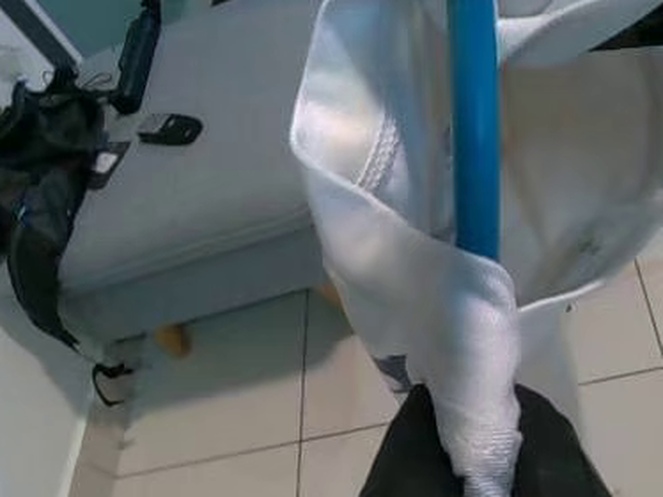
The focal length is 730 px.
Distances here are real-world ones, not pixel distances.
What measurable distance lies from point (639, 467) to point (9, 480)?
842 millimetres

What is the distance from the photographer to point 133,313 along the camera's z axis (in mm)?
1079

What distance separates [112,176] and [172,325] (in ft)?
0.995

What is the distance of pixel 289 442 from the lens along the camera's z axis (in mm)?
1083

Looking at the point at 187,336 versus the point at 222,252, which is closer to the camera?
the point at 222,252

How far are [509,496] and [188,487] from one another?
1112mm

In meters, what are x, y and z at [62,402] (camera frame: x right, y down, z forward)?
(-0.404, 0.234, 1.127)

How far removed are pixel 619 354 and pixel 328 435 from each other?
0.440 metres

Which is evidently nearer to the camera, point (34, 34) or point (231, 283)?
point (231, 283)

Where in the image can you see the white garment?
(550, 153)

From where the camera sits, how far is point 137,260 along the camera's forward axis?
95.9 centimetres

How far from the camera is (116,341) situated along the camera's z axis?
1.210 meters

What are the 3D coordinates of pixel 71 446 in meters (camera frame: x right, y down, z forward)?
(-0.391, 0.301, 1.119)

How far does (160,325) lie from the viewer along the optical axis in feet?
3.692

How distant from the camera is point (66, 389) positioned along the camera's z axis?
3.744 ft

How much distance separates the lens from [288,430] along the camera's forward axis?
109.9 centimetres

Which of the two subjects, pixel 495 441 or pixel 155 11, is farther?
pixel 155 11

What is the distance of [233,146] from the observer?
0.980 meters
